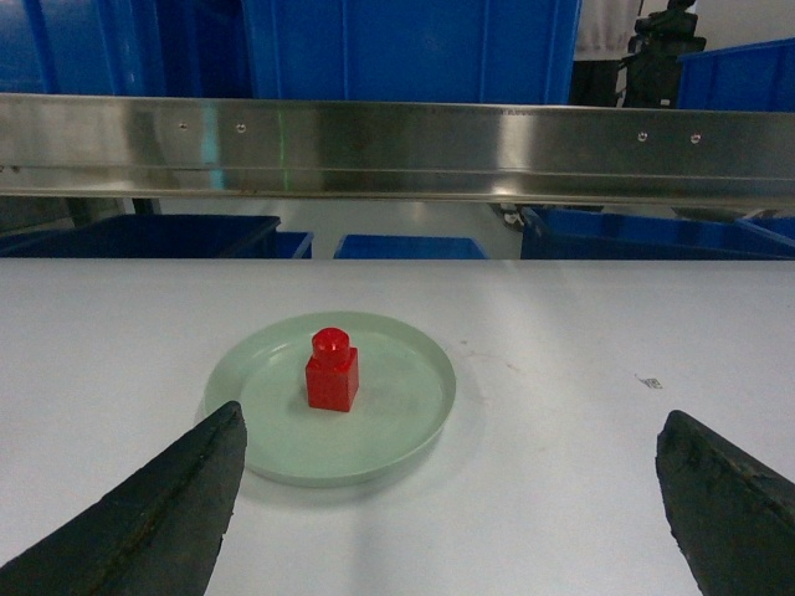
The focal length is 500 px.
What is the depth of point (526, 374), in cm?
40.9
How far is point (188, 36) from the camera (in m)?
0.517
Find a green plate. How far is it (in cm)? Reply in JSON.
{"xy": [302, 446], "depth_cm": 33.3}
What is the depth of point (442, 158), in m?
0.508
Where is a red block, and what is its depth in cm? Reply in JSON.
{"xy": [332, 366], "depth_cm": 34.5}
